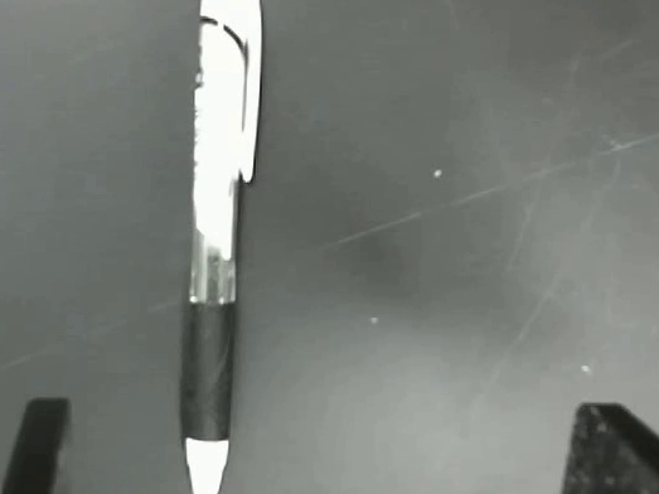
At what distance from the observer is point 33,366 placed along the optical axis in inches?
8.96

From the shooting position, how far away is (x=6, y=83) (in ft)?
0.723

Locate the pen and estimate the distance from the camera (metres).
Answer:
(212, 208), 0.224 metres

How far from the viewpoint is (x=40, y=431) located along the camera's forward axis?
0.135 meters

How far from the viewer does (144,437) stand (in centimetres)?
23.2

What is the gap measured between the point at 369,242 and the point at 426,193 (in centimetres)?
1.8

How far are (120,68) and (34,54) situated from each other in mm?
21

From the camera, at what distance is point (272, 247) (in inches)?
9.11

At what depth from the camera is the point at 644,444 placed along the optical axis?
14.9 centimetres

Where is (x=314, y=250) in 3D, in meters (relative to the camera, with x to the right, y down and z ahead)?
(-0.004, 0.001, 0.232)

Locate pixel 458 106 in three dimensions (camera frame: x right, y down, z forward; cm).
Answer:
(2.9, -3.3, 23.3)

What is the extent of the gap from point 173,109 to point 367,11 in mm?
51

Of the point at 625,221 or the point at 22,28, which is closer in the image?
the point at 22,28

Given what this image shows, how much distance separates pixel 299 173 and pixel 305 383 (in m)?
0.053

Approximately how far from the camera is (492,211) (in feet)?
0.776

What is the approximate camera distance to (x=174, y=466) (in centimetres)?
23.4
